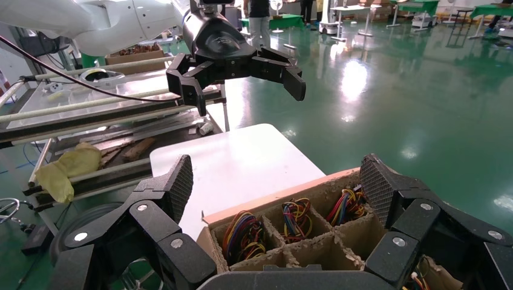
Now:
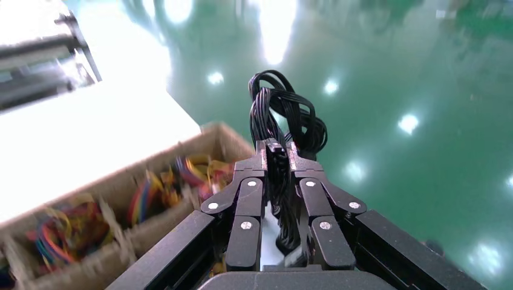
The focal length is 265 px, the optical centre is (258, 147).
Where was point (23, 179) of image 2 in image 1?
[201, 191]
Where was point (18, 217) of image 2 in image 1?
[271, 203]
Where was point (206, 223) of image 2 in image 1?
on the gripper
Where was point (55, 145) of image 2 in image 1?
[218, 170]
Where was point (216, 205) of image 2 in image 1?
on the gripper
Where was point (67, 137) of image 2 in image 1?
[225, 165]
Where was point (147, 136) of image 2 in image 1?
[285, 172]
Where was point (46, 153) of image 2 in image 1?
[213, 175]
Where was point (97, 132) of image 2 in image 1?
[246, 164]
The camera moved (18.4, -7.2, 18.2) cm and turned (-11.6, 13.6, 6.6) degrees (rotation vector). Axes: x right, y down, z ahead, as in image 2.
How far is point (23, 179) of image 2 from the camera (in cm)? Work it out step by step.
Same point in image 1: (201, 191)
Lens distortion: small
Corrected for the turn = (201, 191) rotated by (11.6, -13.6, -6.6) degrees = (135, 149)
Parallax in x = 135 - 23 = 112 px
Pixels from centre = 135 - 258 = -123 px
Depth = (focal length × move right - pixels from centre × move ahead) / parallax = (265 × 18.4 - (-123) × 18.2) / 112 = (4876 - (-2238.6)) / 112 = 7114.6 / 112 = 63.5 cm
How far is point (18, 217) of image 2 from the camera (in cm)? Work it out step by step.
Same point in image 1: (271, 203)
Lens distortion: small
Corrected for the turn = (271, 203) rotated by (11.6, -13.6, -6.6) degrees = (211, 151)
Parallax in x = 211 - 18 = 193 px
Pixels from centre = 211 - 258 = -47 px
Depth = (focal length × move right - pixels from centre × move ahead) / parallax = (265 × 18.4 - (-47) × 18.2) / 193 = (4876 - (-855.4)) / 193 = 5731.4 / 193 = 29.7 cm
